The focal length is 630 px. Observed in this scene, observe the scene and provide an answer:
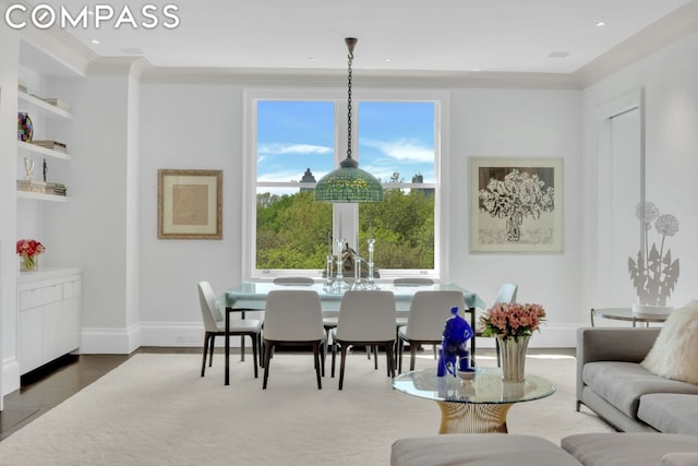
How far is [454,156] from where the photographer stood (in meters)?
6.71

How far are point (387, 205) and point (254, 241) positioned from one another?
149 cm

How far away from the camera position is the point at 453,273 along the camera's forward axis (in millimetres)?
6688

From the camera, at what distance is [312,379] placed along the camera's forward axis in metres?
5.18

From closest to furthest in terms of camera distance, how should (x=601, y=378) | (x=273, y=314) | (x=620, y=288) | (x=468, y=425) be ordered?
(x=468, y=425)
(x=601, y=378)
(x=273, y=314)
(x=620, y=288)

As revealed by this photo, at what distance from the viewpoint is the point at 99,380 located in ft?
16.6

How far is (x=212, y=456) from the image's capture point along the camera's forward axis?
131 inches

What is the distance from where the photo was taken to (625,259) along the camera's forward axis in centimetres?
594

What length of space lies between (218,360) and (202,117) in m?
2.55

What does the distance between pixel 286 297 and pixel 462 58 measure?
9.70ft

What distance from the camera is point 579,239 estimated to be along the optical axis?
6699 mm

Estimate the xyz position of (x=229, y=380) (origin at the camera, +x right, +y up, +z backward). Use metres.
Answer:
(-0.96, -1.18, -5.01)

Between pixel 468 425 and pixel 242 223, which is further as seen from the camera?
pixel 242 223

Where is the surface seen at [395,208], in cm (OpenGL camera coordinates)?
(50, 26, -682)

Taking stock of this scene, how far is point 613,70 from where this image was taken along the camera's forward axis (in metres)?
5.96

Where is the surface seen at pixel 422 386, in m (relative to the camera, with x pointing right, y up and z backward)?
(0.37, -0.77, -3.12)

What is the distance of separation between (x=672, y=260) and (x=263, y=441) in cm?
347

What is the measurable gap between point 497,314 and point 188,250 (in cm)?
417

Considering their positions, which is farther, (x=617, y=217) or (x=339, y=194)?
(x=617, y=217)

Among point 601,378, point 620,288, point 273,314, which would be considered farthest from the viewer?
point 620,288

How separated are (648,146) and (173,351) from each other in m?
4.80

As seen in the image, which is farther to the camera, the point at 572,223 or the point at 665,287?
the point at 572,223

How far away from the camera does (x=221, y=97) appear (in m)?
6.64
